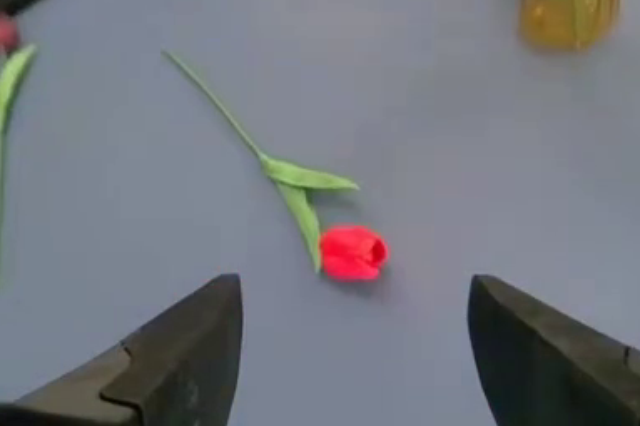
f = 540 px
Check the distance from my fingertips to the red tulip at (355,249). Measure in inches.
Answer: 9.1 inches
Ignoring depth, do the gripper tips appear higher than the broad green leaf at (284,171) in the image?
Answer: no
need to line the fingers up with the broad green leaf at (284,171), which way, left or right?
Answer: left
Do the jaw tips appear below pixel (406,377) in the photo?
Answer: no
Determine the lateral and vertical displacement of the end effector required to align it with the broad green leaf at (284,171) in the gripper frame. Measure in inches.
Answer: 1.1 inches left / 2.5 inches down
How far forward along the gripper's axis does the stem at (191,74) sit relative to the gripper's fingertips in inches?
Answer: 16.6 inches
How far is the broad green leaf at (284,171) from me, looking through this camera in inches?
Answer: 16.2 inches
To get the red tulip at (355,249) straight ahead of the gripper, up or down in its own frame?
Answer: down
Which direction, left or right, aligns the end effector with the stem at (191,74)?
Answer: left
